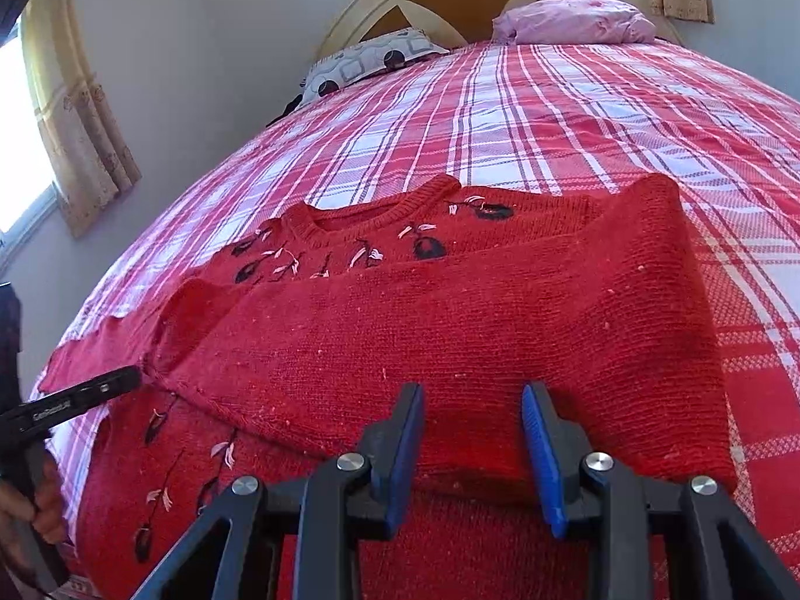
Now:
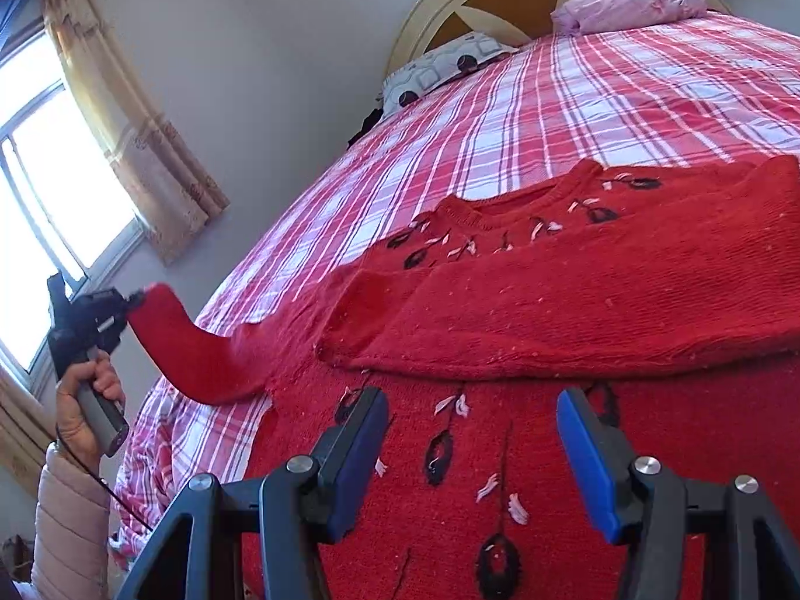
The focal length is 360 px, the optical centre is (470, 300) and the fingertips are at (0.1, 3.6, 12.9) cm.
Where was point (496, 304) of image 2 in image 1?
[282, 345]
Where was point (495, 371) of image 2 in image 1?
[256, 428]
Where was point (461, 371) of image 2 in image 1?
[232, 418]
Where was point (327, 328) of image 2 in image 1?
[151, 340]
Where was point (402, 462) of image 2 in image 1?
[181, 501]
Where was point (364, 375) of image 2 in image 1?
[171, 399]
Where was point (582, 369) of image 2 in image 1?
[328, 453]
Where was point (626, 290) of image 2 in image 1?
[409, 361]
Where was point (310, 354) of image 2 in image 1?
[139, 365]
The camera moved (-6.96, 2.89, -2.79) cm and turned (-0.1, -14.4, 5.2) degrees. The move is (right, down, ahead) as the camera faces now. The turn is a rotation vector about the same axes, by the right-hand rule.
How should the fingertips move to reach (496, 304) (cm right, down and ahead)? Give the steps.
Match in image 1: (282, 345)
Lens distortion: too large to triangulate
Estimated depth ~ 22.8 cm
Right of the camera = (x - centre x) * depth / focal length = (496 - 470) * 22.8 / 360 = 1.6 cm
Down from the camera = (y - centre y) * depth / focal length = (304 - 300) * 22.8 / 360 = 0.3 cm
From the fingertips = (right, down, depth) - fingertips = (1.6, 0.3, 22.8) - (0.1, 3.6, 12.9) = (1.5, -3.3, 9.9) cm
If I closed now, would that point be between the fingertips? no
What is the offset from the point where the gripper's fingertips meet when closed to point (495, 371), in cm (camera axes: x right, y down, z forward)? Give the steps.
Match in image 1: (256, 428)
Lens distortion: too large to triangulate
Estimated depth ~ 18.5 cm
Right of the camera = (x - centre x) * depth / focal length = (495 - 470) * 18.5 / 360 = 1.3 cm
Down from the camera = (y - centre y) * depth / focal length = (371 - 300) * 18.5 / 360 = 3.6 cm
From the fingertips = (right, down, depth) - fingertips = (1.3, 3.6, 18.5) - (0.1, 3.6, 12.9) = (1.2, 0.0, 5.6) cm
If I closed now, would that point be between the fingertips? no
